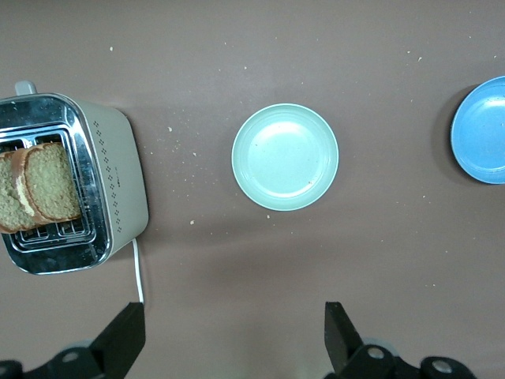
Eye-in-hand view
Would the toaster survive a crop that discards the left half of the image?
Answer: No
If this photo were rotated 180 degrees, would the toaster end up left of centre?
Answer: No
